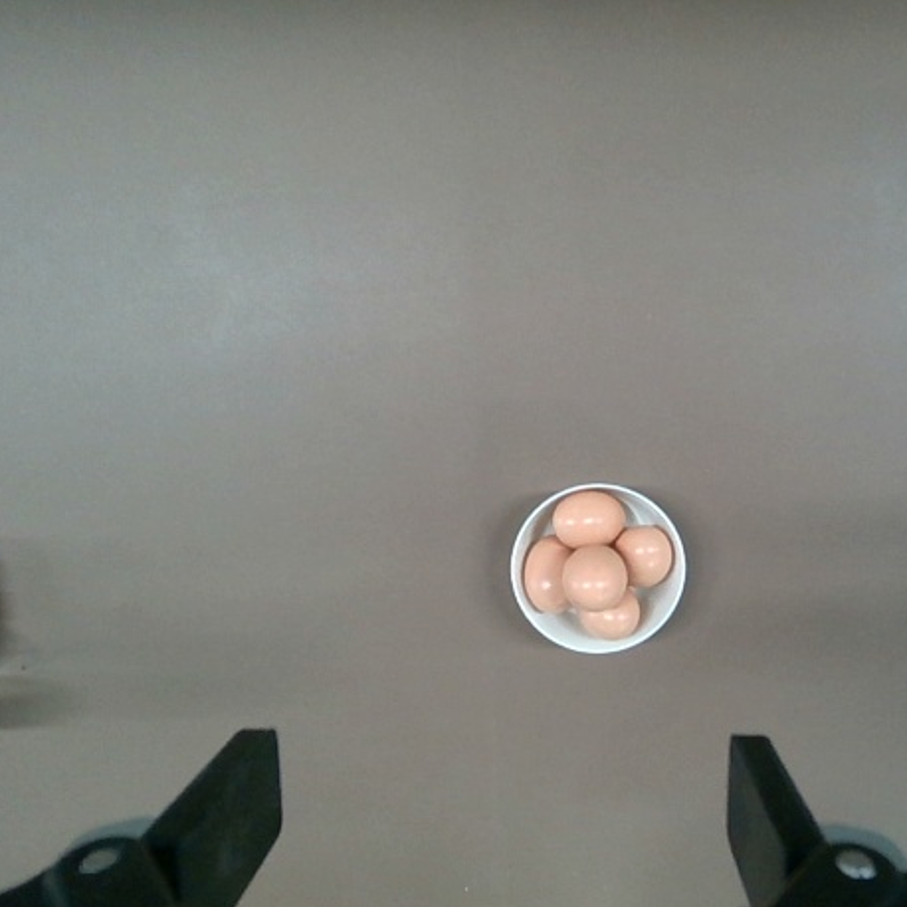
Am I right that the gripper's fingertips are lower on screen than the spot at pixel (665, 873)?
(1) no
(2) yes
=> 1
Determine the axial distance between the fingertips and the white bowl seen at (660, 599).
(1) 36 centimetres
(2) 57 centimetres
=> 1
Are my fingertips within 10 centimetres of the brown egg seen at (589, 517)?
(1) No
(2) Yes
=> 1
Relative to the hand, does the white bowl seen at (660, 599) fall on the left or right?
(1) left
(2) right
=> 2
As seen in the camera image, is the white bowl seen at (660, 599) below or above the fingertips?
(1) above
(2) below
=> 1
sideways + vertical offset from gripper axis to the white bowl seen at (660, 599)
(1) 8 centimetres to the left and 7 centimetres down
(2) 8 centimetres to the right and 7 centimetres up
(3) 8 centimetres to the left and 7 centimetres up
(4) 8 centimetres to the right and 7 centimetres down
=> 4
